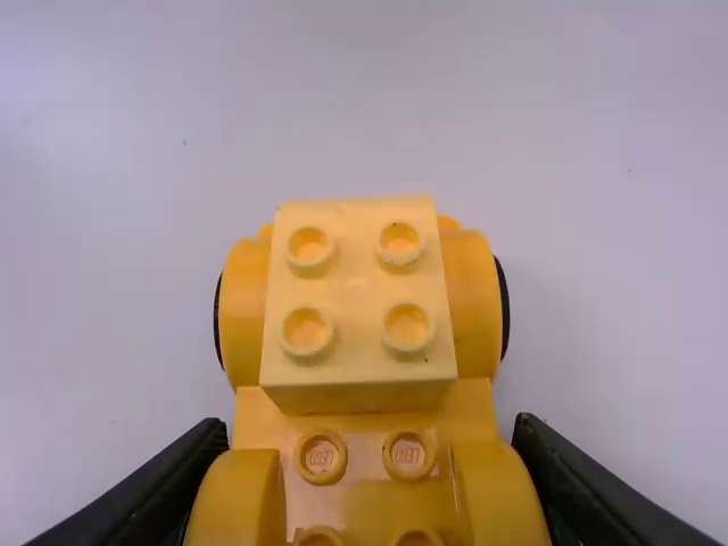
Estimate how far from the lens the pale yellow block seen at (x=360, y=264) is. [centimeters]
7.7 cm.

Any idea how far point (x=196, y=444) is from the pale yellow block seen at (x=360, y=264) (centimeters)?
4.4 cm.

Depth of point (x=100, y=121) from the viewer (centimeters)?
16.1 cm.

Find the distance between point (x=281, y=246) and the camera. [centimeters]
7.8 cm.

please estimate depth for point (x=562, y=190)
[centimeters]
13.8 cm.

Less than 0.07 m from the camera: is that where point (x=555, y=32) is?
Nope.

